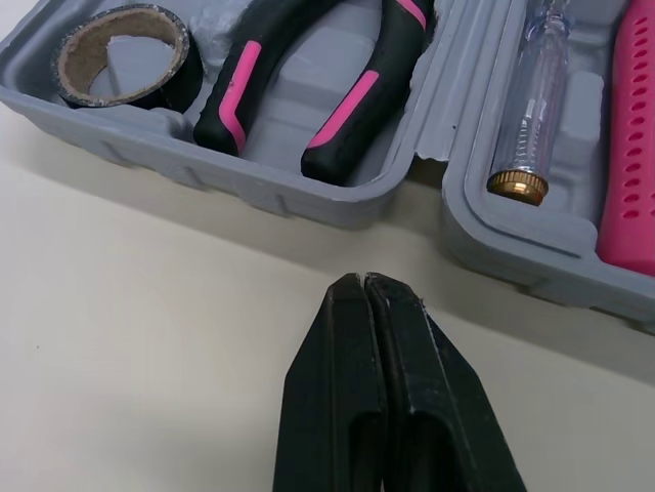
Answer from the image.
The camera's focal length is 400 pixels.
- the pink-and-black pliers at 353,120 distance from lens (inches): 3.9
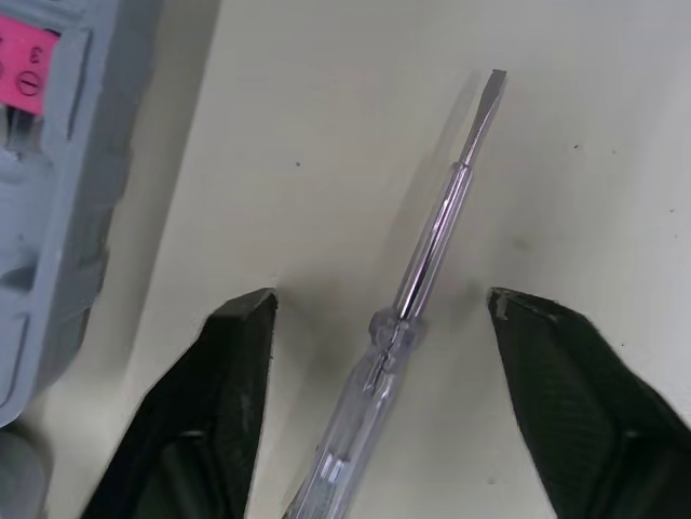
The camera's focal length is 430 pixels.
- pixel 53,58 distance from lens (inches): 3.1
